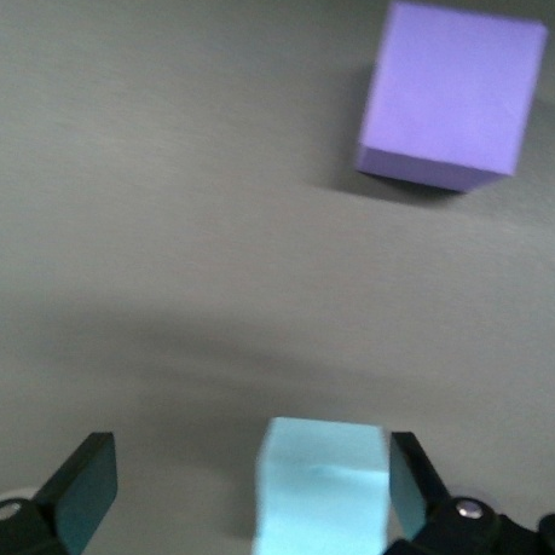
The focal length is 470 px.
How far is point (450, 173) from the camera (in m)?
0.21
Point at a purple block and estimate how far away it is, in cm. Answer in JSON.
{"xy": [450, 93], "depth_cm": 19.5}
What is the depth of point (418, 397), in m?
0.26
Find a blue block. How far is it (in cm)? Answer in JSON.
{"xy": [321, 496], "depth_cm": 19.7}
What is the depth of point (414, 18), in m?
0.19
